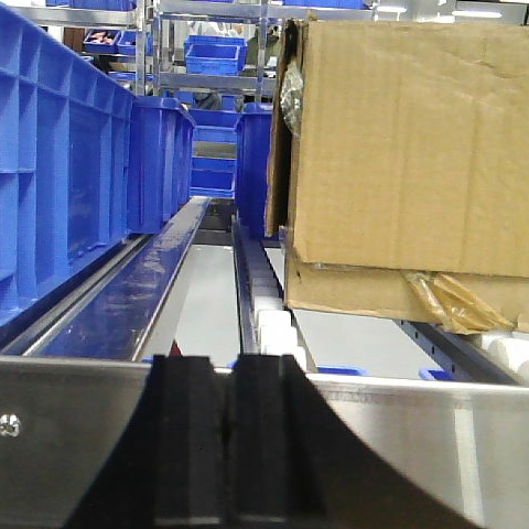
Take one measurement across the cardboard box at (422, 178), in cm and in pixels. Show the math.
Physical size ≈ 19.0 cm
Edges: (420, 320), (425, 24)
Size in pixels = √((425 - 420)² + (320 - 24)²) = 296 px
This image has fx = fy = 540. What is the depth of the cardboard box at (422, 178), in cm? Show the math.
Depth = focal length · physical size / size in pixels = 540 · 19.0 / 296 = 34.7 cm
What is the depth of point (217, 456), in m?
0.080
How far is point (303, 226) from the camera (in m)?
0.355
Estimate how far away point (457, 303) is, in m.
0.360
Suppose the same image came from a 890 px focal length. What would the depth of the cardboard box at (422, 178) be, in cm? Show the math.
Depth = focal length · physical size / size in pixels = 890 · 19.0 / 296 = 57.1 cm
